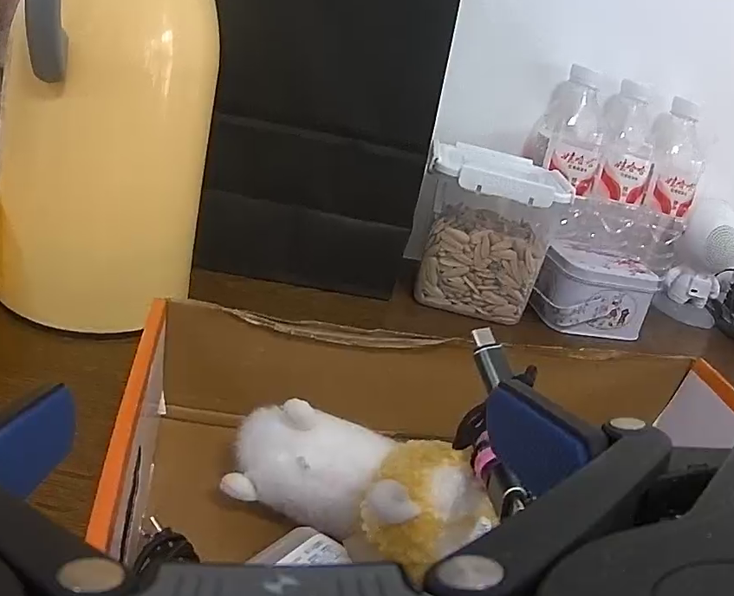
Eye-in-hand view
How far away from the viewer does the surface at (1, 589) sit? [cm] 5.3
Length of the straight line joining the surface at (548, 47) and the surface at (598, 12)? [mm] 69
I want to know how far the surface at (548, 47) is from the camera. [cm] 59.1
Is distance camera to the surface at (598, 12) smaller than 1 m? Yes.
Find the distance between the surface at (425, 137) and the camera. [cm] 49.7
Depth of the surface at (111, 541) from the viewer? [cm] 17.0
